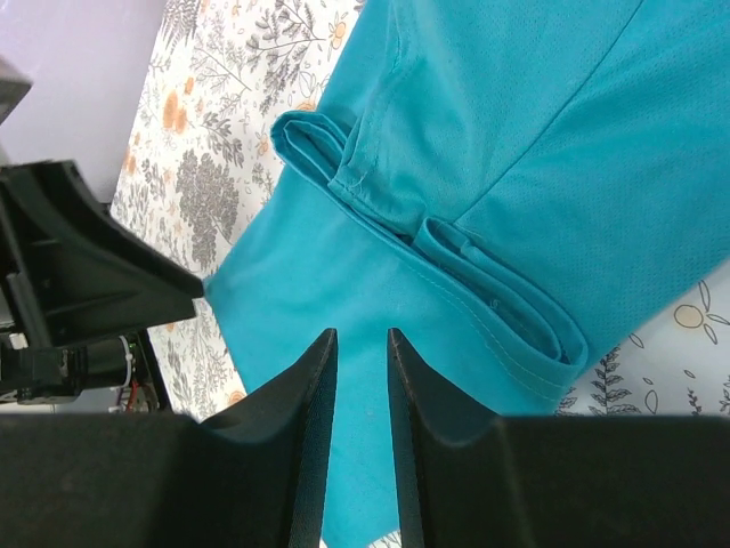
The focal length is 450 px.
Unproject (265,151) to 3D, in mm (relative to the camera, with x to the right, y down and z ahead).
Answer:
(-81, -104, 363)

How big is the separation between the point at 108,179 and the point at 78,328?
516mm

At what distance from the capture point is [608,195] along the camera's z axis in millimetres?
171

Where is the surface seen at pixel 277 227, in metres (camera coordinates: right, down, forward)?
(-0.064, -0.037, 0.328)

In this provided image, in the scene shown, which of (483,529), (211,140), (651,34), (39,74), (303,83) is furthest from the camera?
(39,74)

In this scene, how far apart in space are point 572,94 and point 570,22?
2.9 centimetres

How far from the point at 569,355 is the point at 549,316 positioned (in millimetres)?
17

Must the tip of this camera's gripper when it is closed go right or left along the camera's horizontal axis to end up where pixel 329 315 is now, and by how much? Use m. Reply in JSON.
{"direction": "left", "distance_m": 0.022}

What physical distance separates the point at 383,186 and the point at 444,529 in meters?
0.202

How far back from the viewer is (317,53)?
0.317 meters

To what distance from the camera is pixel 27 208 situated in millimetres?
229

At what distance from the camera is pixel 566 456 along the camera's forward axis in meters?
0.032

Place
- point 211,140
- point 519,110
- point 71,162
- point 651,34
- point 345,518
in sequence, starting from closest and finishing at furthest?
1. point 651,34
2. point 519,110
3. point 345,518
4. point 71,162
5. point 211,140

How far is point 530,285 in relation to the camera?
188mm

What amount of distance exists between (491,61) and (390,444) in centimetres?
19.6

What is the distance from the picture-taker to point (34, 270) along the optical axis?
23.9 centimetres

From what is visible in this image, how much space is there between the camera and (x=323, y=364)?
0.361 feet

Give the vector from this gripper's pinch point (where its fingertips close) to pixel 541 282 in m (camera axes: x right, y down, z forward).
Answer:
(0.076, -0.018, 0.040)

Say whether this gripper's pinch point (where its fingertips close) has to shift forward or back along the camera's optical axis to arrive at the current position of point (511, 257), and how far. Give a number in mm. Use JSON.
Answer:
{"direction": "forward", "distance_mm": 49}

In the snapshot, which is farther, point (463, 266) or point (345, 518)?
point (345, 518)

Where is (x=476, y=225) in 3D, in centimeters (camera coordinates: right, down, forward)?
(5.2, -2.5, 20.9)

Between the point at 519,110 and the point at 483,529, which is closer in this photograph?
the point at 483,529

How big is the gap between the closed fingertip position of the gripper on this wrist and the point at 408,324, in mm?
89

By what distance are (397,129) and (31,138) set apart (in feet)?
1.986

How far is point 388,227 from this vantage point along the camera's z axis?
9.54 inches

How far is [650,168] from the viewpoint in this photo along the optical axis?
0.160 meters

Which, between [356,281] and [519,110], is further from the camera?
[356,281]
